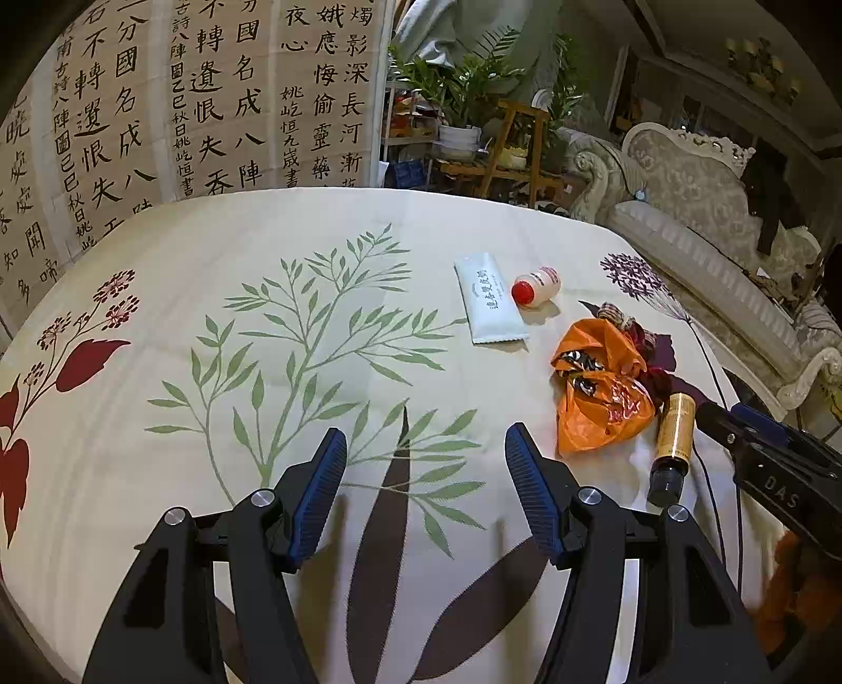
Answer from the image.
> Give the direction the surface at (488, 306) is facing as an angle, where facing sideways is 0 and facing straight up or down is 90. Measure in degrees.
about 72 degrees
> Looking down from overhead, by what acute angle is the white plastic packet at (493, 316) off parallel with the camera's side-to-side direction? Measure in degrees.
about 84 degrees
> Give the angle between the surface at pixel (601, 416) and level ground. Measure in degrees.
about 45 degrees
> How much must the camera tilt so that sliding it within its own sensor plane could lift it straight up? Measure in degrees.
about 45 degrees
